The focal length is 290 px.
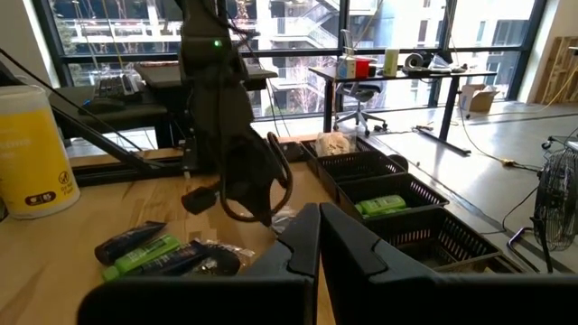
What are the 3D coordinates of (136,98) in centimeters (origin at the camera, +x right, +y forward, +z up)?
(-55.4, 101.9, 22.2)

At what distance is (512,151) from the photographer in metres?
2.957

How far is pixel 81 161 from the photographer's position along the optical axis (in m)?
0.695

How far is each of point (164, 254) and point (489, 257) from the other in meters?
0.418

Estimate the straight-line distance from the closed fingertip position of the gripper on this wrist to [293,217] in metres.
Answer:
0.415

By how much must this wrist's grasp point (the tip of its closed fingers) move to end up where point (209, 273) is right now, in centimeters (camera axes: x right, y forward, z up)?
(-12.5, 27.9, -12.9)

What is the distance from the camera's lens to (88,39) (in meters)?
2.981

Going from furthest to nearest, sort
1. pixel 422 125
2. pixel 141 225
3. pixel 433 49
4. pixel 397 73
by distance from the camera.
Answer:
1. pixel 433 49
2. pixel 422 125
3. pixel 397 73
4. pixel 141 225

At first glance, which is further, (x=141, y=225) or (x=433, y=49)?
(x=433, y=49)

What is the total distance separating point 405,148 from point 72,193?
9.792 ft

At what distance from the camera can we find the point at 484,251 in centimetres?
37.8

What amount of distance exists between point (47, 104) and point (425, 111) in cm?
421.1

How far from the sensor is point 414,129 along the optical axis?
356.2 cm

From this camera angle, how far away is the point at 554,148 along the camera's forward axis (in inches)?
116.71

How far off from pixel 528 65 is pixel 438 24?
194.4 centimetres

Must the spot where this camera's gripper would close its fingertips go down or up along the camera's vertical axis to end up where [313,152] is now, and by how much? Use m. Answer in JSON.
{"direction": "up", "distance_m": 0.042}

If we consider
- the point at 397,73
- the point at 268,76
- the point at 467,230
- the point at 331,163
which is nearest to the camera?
the point at 467,230

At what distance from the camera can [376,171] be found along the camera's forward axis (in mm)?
651

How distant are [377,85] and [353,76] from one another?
1214 mm

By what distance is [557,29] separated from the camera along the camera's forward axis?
13.797ft

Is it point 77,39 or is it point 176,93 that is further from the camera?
point 77,39

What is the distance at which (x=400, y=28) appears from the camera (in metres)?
3.670

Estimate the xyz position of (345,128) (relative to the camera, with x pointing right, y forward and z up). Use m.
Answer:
(0.617, 3.610, 0.413)

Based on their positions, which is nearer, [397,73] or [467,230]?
[467,230]

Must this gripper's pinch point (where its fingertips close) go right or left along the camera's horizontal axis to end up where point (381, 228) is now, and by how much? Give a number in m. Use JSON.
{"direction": "right", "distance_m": 0.116}

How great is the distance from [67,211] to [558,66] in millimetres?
6088

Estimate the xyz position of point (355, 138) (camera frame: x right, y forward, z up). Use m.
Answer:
(0.148, 0.723, 0.058)
